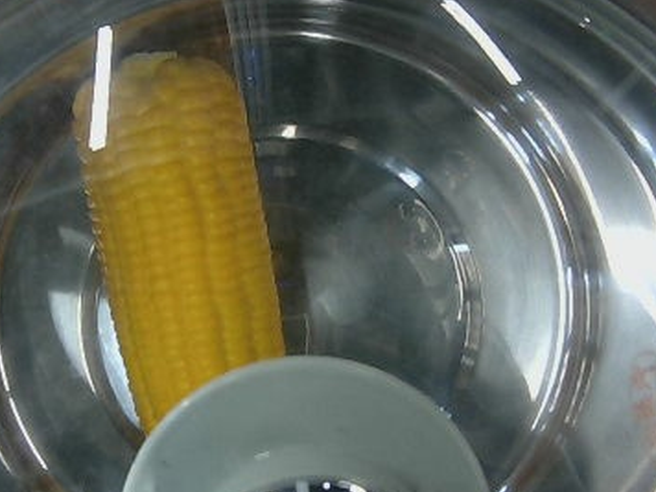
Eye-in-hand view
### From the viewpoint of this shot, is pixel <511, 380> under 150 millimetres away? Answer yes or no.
No.

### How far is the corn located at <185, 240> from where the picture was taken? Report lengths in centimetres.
Estimated at 22.7 centimetres.

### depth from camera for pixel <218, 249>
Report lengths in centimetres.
Around 23.0 centimetres.

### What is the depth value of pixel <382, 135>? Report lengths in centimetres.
It's about 27.2 centimetres away.

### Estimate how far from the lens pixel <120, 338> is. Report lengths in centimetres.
The depth is 24.5 centimetres.

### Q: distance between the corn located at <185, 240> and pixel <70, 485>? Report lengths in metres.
Best guess: 0.093 metres.

